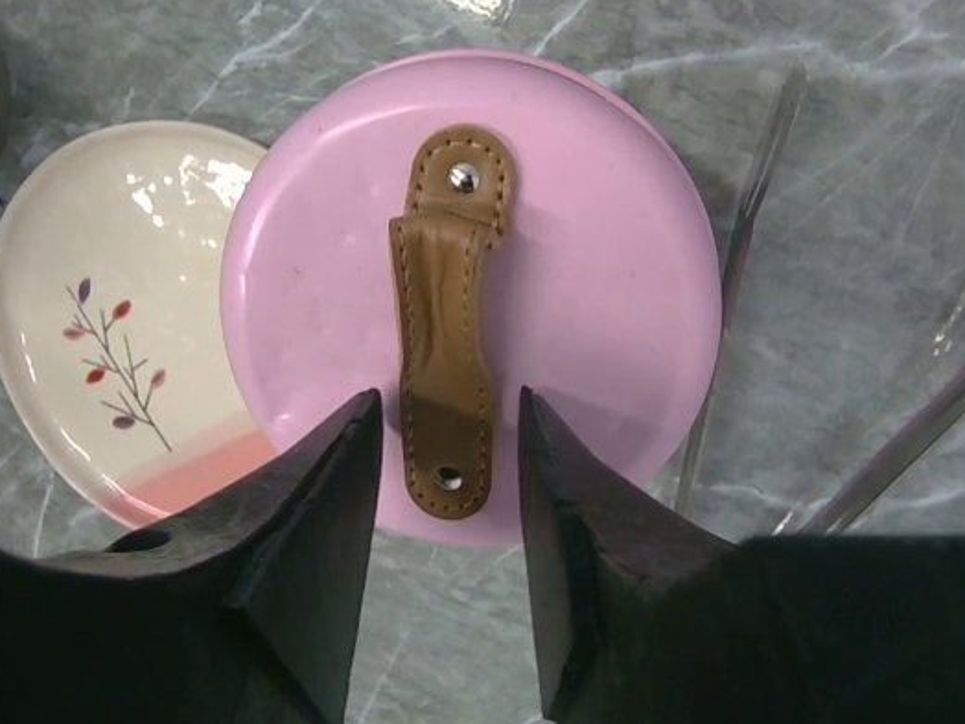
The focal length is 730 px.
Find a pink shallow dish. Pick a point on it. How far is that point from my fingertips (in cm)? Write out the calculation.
Where the fingertips would meet: at (446, 408), depth ≈ 14.9 cm
Pink shallow dish: at (599, 280), depth ≈ 13.6 cm
Forward = object depth − fingertip depth = 13.6 − 14.9 = -1.3 cm
Right of the fingertips ≈ 2.9 cm
Down from the fingertips ≈ -2.6 cm
Distance = √(forward² + right² + down²) = √((-1.3)² + 2.9² + (-2.6)²) = 4.1 cm
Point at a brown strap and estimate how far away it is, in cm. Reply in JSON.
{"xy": [444, 234], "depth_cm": 12.9}
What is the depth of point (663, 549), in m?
0.07
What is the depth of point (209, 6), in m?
0.30
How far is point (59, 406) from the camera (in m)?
0.36
